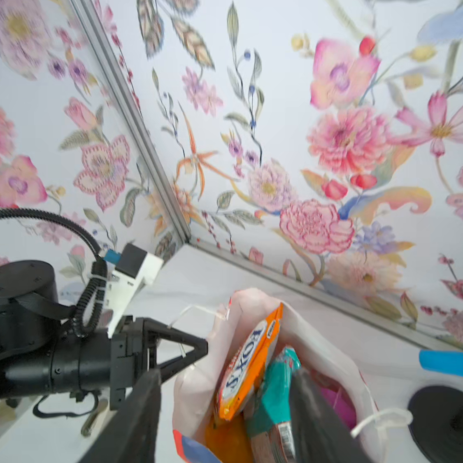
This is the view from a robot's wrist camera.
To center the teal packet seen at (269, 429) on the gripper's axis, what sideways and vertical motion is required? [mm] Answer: right: 55 millimetres; down: 240 millimetres
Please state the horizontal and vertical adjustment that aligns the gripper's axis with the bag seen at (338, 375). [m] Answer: right: 0.140 metres; down: 0.206 metres
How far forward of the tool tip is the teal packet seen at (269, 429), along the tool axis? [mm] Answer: 118 millimetres
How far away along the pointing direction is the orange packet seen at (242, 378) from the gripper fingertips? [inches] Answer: 5.3 inches
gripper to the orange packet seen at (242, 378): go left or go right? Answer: right
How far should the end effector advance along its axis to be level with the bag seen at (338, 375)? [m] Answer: 0.156 metres
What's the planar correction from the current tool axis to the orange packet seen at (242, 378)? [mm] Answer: right: 24 millimetres; down: 181 millimetres
